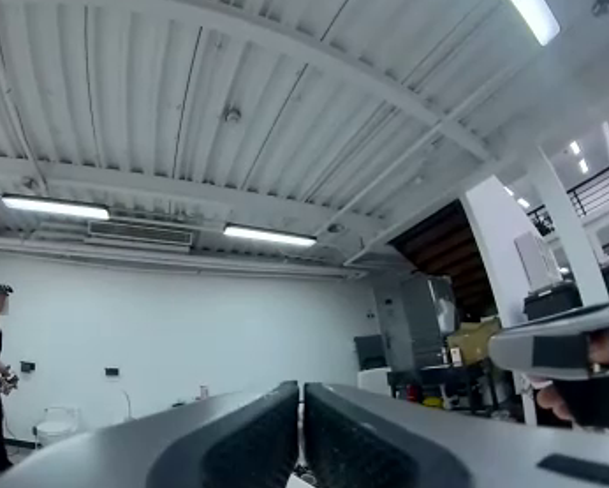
What distance separates the spot at (514,138) from the spot at (307,27)? Report lengths in metres.
Answer: 2.26
distance from camera to the spot at (507,90)? Report lengths in metres.
Answer: 1.86
In the actual world, the spot at (338,97) is how far from the spot at (328,208)? Report lengths in metres.
Answer: 1.60
From this vantage point, how far off is the spot at (514,138)? Report lengths in metres.
Answer: 2.19
What depth does the camera see the spot at (338,97) at? Report lengths in metres.
Answer: 1.95
